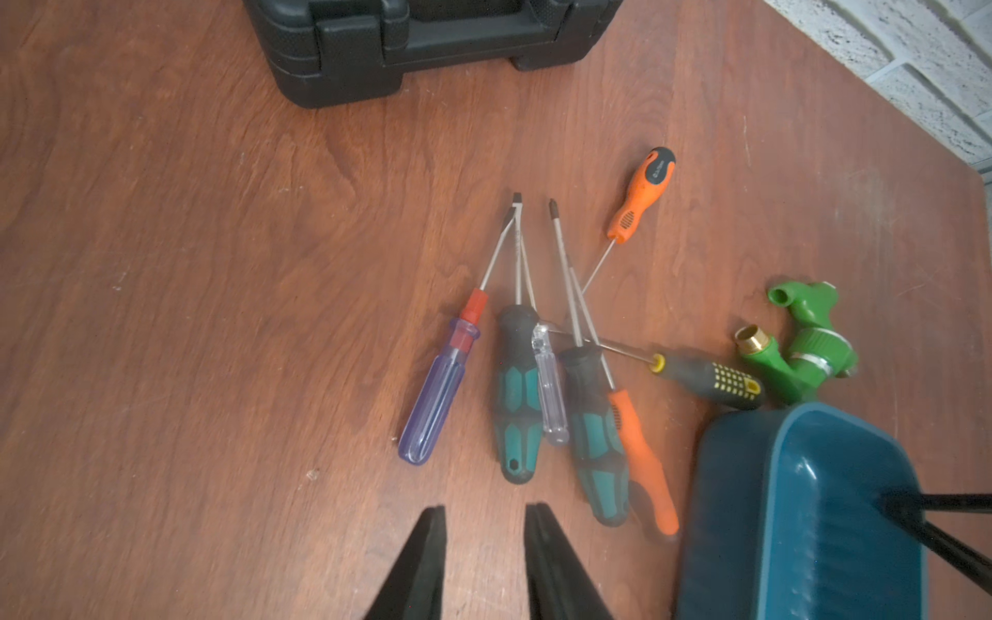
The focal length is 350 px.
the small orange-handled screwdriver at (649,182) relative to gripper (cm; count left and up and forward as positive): (-12.5, +5.3, +22.5)
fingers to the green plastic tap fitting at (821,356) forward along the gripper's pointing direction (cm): 19.3
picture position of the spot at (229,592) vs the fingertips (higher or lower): lower
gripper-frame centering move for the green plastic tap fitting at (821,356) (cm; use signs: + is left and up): (-29.1, -7.8)
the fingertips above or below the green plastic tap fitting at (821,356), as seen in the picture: below
